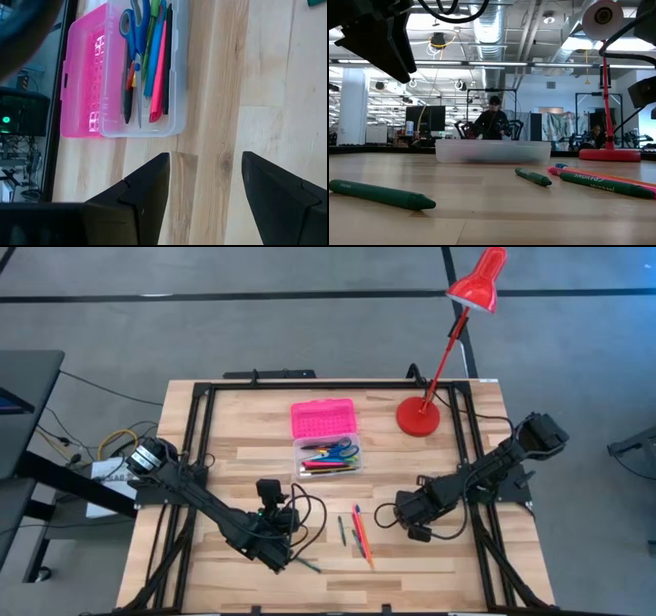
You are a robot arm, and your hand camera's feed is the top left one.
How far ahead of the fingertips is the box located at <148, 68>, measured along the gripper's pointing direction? 20.1 centimetres.
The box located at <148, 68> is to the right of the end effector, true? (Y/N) N
